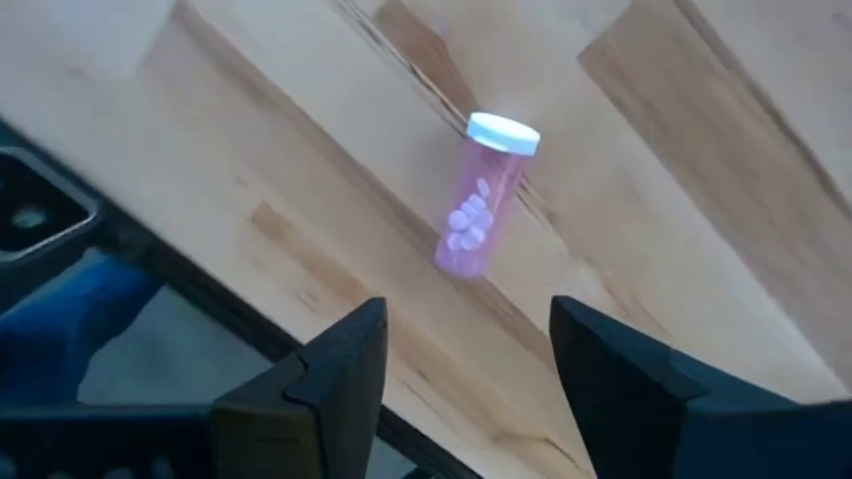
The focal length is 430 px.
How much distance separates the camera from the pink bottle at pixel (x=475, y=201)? Depth: 0.179m.
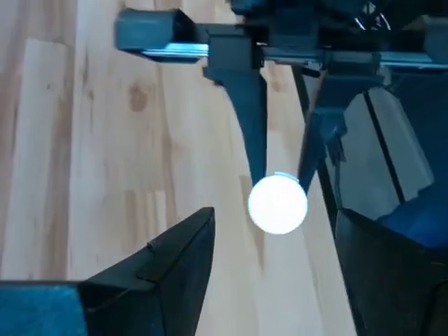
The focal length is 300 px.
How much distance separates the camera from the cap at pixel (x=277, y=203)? Depth: 0.133m.
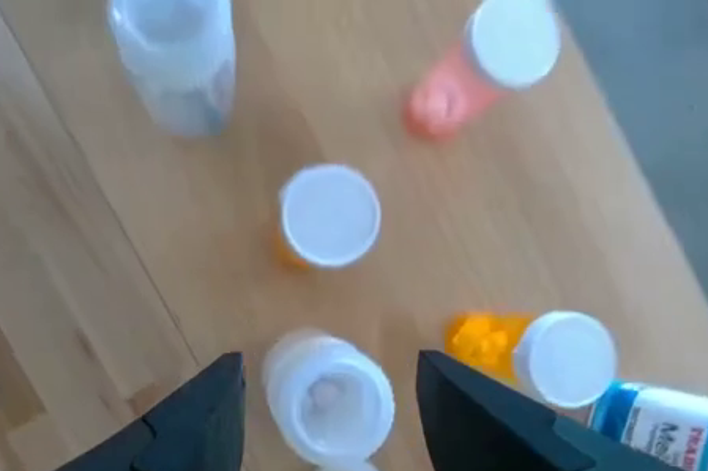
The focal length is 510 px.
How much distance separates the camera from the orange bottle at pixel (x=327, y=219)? Depth: 0.130m.
